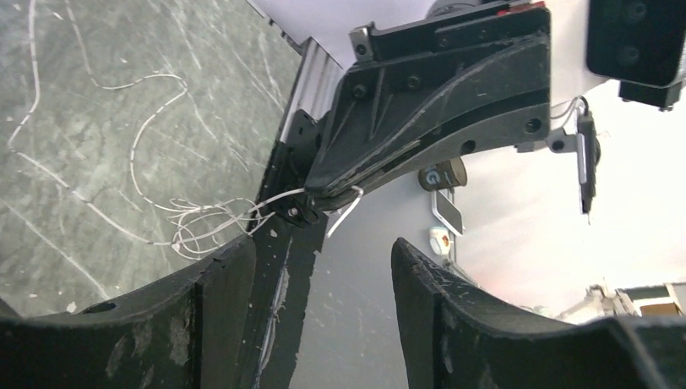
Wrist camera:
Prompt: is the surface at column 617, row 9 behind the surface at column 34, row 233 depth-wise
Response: no

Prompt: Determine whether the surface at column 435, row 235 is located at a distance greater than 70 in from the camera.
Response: no

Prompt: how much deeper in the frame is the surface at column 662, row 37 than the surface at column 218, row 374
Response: 1.8 in

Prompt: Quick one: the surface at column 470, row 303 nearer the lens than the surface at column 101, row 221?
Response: yes

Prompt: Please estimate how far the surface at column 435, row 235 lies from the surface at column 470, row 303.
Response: 30.3 in

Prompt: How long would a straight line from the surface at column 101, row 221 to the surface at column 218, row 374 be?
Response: 12.2 in

